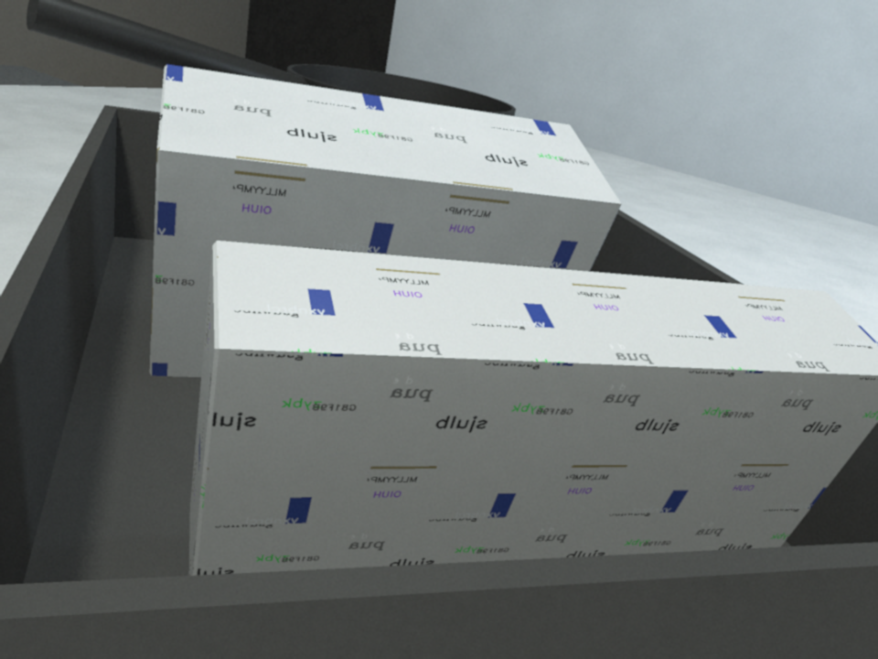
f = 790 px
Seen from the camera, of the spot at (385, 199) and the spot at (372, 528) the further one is the spot at (385, 199).
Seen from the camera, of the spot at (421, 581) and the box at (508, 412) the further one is the box at (508, 412).
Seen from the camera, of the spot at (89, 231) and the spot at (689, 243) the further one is the spot at (689, 243).
